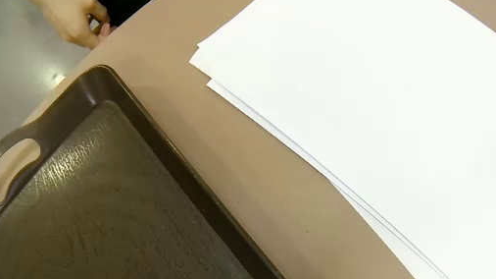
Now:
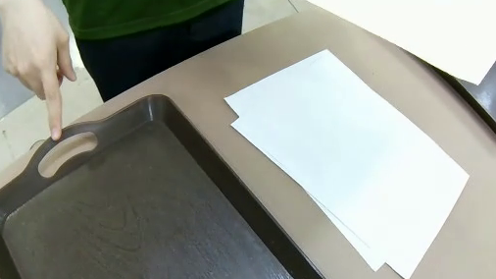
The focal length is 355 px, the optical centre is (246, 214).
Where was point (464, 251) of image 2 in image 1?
out of view
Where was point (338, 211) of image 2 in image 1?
[389, 215]
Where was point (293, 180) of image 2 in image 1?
[310, 164]
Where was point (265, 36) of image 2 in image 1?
out of view
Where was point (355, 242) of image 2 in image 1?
[416, 268]
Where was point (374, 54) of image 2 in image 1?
out of view
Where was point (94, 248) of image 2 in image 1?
out of view
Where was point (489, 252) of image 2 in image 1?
out of view
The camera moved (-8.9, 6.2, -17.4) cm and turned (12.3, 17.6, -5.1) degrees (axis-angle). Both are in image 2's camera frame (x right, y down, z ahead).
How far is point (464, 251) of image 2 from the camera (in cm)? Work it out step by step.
In image 1: out of view, so can't triangulate
Depth by eye ≈ 42.7 cm
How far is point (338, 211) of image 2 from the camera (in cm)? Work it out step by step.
In image 1: (389, 215)
Lens distortion: too large to triangulate
Depth by eye ≈ 42.3 cm
